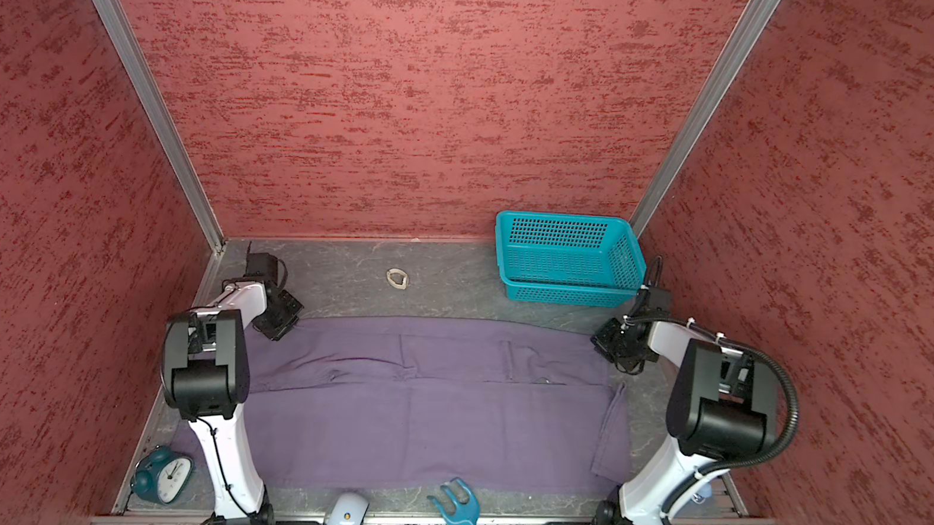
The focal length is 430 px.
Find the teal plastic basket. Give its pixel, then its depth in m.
(545, 257), 1.205 m
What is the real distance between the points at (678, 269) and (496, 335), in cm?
47.9
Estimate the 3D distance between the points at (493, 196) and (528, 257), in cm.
20.4
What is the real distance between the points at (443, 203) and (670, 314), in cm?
60.1
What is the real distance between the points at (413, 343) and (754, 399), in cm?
64.9
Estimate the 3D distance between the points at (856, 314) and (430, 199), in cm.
83.8
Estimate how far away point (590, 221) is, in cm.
117.8
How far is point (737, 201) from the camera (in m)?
0.874
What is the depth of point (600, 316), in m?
1.085
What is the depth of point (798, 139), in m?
0.739
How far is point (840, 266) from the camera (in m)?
0.667
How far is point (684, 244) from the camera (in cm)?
103.3
